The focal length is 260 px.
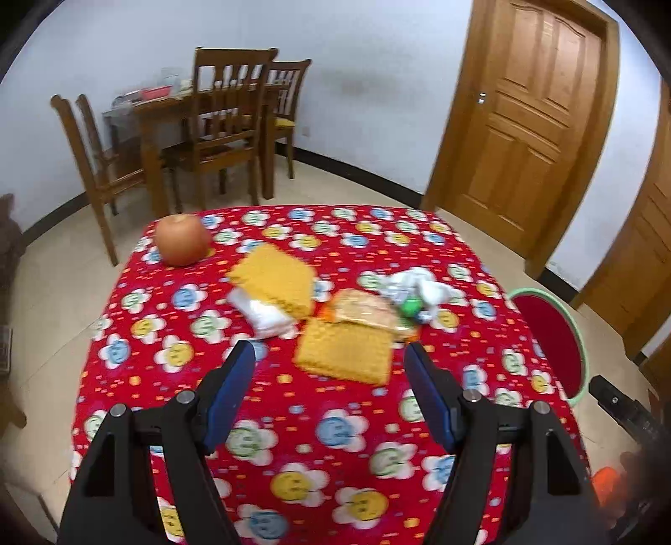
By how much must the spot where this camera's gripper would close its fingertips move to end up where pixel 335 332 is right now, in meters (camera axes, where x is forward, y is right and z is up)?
(0.107, 0.003, -0.017)

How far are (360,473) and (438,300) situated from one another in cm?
17.5

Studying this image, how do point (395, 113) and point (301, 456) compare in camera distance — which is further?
point (395, 113)

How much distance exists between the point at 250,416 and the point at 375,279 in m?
0.21

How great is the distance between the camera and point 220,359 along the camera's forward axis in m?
0.21

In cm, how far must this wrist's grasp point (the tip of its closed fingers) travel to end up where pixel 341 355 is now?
9.4

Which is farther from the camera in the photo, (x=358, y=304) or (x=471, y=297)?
(x=471, y=297)

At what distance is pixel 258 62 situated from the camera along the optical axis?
78.7cm

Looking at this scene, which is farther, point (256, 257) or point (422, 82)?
point (422, 82)

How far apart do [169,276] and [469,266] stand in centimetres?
42.9

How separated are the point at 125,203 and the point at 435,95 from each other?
225.0cm

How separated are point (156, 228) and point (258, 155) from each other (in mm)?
1329

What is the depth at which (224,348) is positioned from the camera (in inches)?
8.67

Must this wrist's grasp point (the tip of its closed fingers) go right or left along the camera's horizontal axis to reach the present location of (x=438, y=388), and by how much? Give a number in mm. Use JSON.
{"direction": "right", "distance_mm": 37}

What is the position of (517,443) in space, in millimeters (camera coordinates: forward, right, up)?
(54, 60, -54)

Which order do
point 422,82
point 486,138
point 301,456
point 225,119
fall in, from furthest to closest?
point 486,138, point 422,82, point 225,119, point 301,456

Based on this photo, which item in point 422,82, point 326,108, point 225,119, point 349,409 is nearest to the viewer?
point 349,409

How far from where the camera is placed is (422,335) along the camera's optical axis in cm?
25.9

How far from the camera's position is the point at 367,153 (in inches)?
68.12

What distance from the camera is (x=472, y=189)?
62.03 inches

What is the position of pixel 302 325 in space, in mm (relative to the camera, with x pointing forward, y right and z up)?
(253, -30, -48)

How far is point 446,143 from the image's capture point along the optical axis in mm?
1333

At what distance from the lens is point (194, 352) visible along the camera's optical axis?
0.692ft

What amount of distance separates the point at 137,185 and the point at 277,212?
973 millimetres

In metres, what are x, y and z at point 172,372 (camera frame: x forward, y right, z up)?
(0.191, -0.146, -0.087)

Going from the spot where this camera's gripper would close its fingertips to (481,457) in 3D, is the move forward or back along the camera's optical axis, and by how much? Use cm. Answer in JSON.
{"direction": "back", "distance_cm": 8.5}

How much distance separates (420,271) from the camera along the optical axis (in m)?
0.27
